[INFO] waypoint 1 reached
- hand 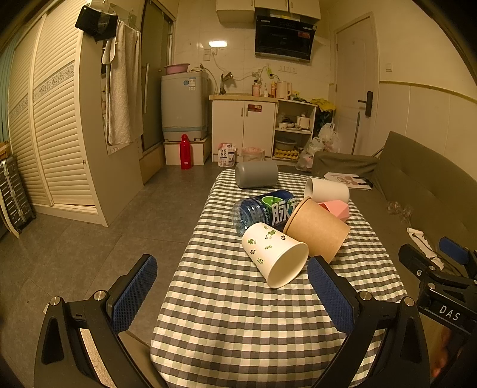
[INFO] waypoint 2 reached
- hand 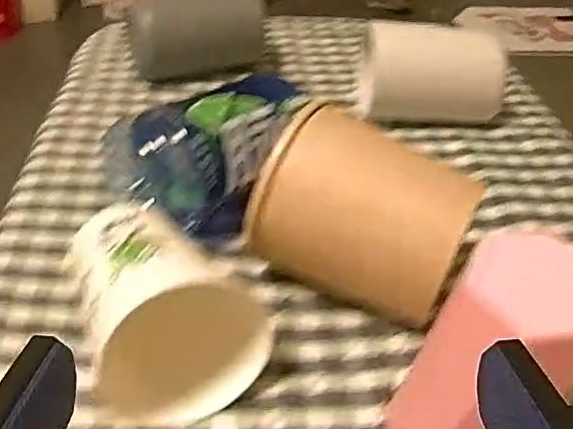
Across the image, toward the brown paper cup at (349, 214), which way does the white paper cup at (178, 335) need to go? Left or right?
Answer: right
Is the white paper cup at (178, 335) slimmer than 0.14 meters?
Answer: yes
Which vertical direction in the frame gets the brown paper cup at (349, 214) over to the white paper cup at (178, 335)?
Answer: down
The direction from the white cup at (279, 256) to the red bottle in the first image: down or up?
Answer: up
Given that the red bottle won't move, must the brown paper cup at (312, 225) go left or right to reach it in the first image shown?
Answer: left
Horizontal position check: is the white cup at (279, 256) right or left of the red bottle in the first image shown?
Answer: right
